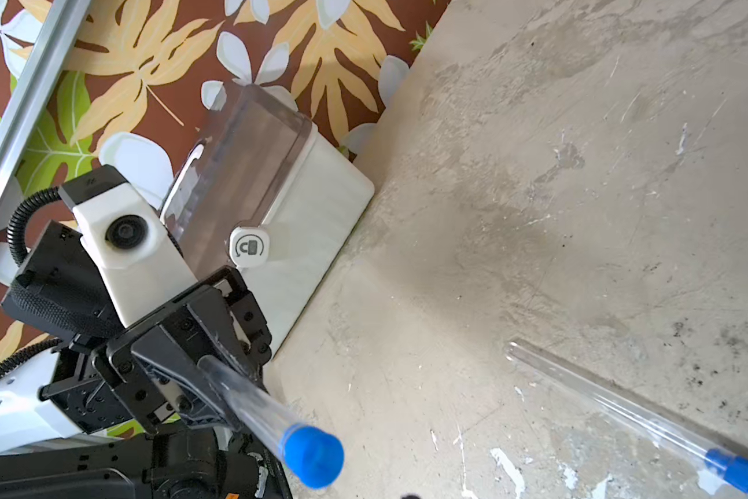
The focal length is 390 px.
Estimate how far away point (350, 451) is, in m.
0.434
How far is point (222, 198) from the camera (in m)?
0.471
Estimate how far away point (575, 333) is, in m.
0.305
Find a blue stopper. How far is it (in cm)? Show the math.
Position in the image: (312, 448)
Opposite edges: (294, 473), (332, 435)
Size in pixels = √((332 − 294)² + (473 − 435)²) = 54 px
Real size ≈ 1.6 cm
Depth = focal length × real size ÷ size in pixels = 390 × 1.6 ÷ 54 = 11.6 cm
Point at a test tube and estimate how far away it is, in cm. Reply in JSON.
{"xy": [647, 421], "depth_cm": 25.2}
